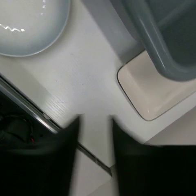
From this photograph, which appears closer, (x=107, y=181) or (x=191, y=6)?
(x=191, y=6)

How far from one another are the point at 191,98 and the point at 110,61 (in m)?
0.235

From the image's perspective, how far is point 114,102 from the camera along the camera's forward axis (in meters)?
0.357

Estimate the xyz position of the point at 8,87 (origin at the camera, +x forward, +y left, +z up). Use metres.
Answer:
(0.299, 0.166, 0.019)

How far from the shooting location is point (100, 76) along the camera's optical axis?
12.78 inches

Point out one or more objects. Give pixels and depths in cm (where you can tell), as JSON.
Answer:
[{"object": "bin", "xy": [179, 37]}, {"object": "cream plate", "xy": [151, 90], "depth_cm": 36.1}]

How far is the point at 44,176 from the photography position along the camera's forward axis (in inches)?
2.46

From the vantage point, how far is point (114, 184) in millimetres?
432

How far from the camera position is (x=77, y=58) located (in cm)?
30.0

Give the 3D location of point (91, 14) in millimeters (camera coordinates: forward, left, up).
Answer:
(272, 12, 143)

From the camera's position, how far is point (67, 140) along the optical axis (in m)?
0.099

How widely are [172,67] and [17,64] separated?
0.251 meters

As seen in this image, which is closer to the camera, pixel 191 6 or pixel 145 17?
pixel 145 17

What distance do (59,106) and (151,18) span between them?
0.241 metres

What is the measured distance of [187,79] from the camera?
0.192 m

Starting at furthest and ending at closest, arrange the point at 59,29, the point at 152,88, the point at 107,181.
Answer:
1. the point at 107,181
2. the point at 152,88
3. the point at 59,29

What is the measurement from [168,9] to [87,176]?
17.00 inches

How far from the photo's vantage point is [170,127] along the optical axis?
16.66 inches
